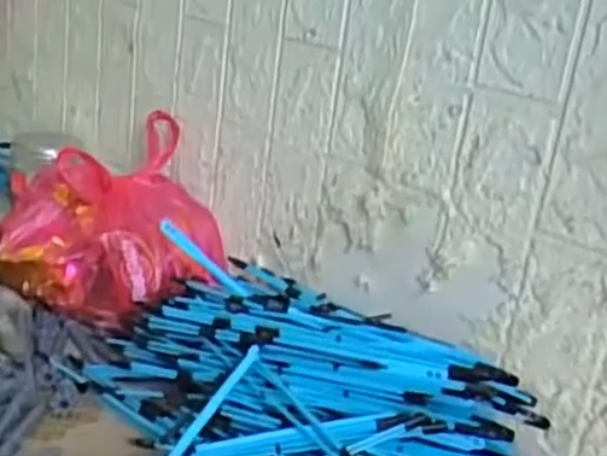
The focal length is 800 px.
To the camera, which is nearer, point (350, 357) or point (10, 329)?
point (350, 357)

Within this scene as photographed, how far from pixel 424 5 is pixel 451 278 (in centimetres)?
22.5

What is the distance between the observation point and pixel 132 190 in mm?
814

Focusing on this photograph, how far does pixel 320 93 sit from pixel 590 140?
260mm

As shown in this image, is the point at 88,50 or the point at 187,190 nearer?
the point at 187,190

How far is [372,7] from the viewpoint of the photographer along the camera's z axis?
0.68 meters

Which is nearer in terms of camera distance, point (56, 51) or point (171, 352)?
point (171, 352)

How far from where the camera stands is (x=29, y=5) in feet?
3.47

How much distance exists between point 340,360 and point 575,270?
0.615 ft

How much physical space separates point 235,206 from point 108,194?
0.13 meters

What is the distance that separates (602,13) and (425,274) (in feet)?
0.83

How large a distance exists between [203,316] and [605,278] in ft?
1.01

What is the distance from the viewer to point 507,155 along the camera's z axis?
0.62 m

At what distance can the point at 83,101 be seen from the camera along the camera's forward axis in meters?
1.00

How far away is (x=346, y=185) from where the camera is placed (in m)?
0.73

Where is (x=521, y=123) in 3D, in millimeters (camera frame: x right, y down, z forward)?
(165, -79, 607)

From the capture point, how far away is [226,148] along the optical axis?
33.01 inches

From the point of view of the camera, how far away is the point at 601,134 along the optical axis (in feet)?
1.86

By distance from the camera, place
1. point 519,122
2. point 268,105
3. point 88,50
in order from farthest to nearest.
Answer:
point 88,50, point 268,105, point 519,122

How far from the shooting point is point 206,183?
34.29 inches

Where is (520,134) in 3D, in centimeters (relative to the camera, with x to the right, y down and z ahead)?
(16.5, -7.1, 61.0)

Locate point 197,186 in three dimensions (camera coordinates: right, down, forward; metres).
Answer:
(-0.117, -0.046, 0.881)

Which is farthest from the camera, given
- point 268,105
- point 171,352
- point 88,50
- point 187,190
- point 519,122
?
point 88,50
